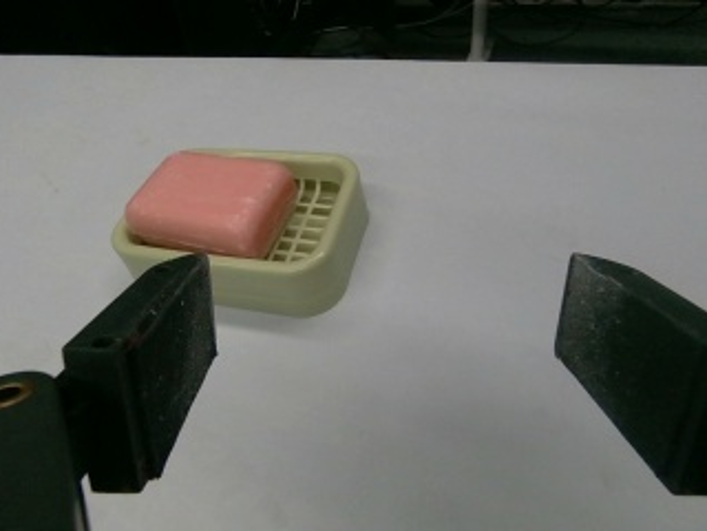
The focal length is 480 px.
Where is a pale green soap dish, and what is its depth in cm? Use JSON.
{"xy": [292, 284], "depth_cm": 21.8}
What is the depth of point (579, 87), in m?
0.32
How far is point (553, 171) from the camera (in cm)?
27.3
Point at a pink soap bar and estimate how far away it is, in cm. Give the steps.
Pixel: (210, 204)
Edge pixels: (135, 194), (290, 212)
Span in pixels = √((290 − 135)² + (212 − 194)²) = 156 px
True span ≈ 8.0 cm
Depth = focal length × true span / span in pixels = 480 × 8.0 / 156 = 24.6 cm
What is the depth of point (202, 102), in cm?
38.6
